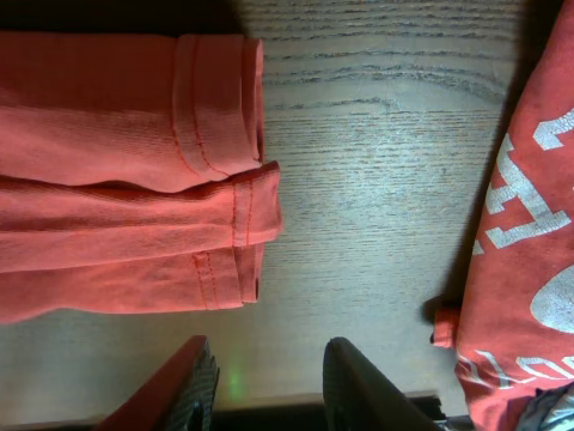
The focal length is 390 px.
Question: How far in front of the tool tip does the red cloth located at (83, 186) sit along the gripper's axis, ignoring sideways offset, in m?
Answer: 0.057 meters.

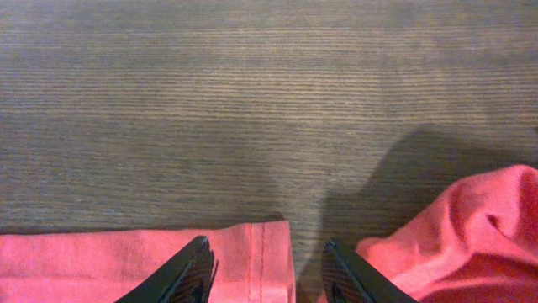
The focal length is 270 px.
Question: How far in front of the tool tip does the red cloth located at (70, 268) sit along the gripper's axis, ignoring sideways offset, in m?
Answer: 0.025 meters.

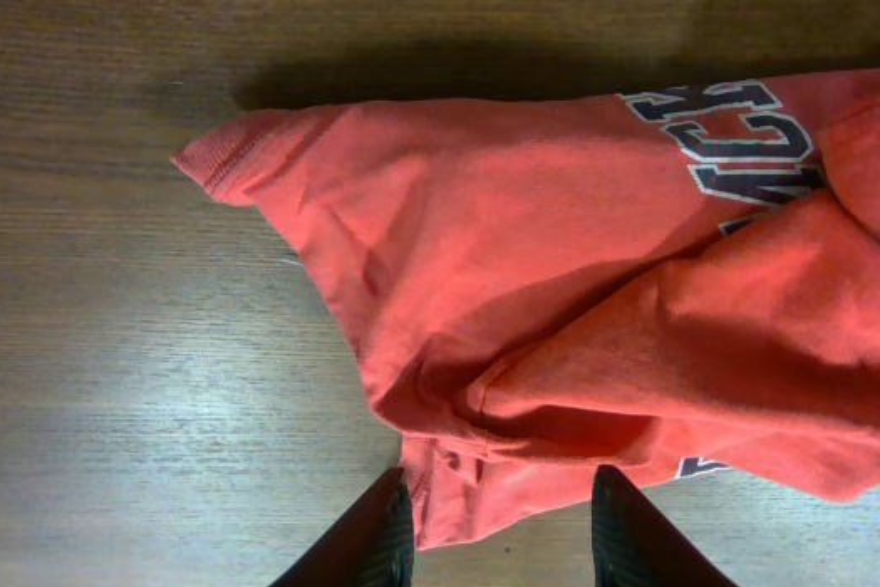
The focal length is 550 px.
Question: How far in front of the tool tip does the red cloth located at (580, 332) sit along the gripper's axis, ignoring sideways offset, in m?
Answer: 0.086 meters.

